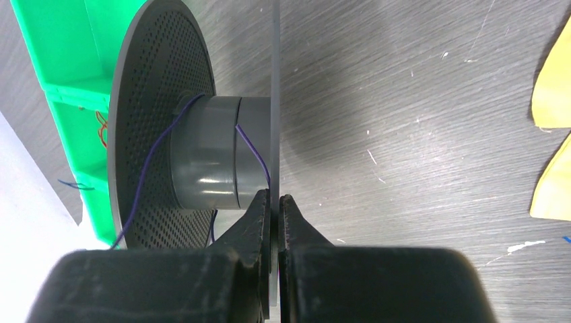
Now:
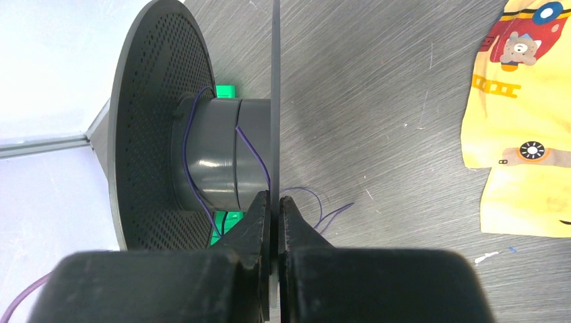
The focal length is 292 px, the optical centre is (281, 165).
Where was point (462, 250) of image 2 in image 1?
[492, 236]
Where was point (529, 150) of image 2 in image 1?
out of view
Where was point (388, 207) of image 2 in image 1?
[397, 176]
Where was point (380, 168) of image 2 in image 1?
[393, 121]
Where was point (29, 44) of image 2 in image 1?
out of view
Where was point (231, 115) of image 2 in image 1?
moved
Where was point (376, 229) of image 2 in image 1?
[376, 203]
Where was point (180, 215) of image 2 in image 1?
moved
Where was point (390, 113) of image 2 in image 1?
[423, 33]
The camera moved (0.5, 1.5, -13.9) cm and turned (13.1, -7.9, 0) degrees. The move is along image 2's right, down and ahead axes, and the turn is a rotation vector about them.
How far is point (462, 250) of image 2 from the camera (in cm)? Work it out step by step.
In image 1: (492, 236)
Lens distortion: small
With the camera's turn undone = (492, 236) rotated by (-13.1, 7.9, 0) degrees = (586, 328)
Shift in x = 586 - 462 = 124 px
Pixels from centre = 586 - 281 = 305 px
Depth = (focal length * move right - pixels from centre * move ahead) / shift = (292 * 0.5 - 305 * (-13.9)) / 124 = (146 - (-4239.5)) / 124 = 4385.5 / 124 = 35.4 cm
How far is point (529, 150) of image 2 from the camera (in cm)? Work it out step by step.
In image 1: out of view, so can't triangulate
Depth ≈ 28.6 cm
